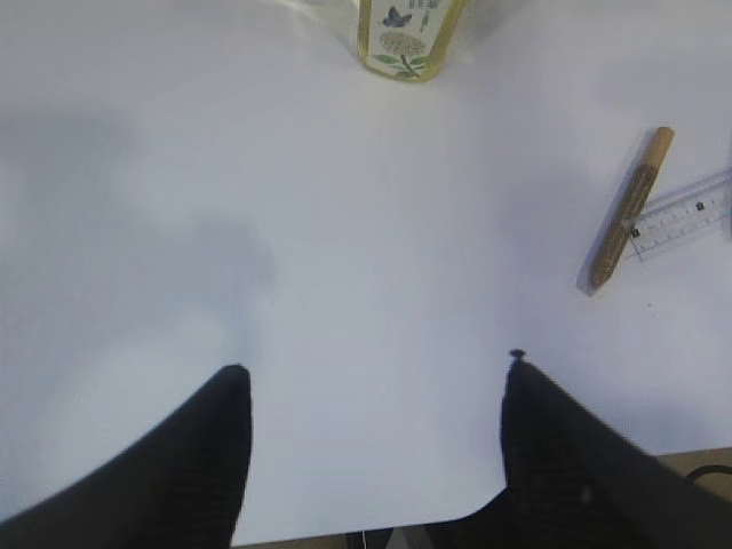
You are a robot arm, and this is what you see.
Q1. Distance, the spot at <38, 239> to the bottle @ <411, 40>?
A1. It comes to 0.266 m.

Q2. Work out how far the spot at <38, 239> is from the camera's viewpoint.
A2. The camera is 0.364 m from the spot at <38, 239>.

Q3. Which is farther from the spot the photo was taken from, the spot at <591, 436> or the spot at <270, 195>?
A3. The farther one is the spot at <270, 195>.

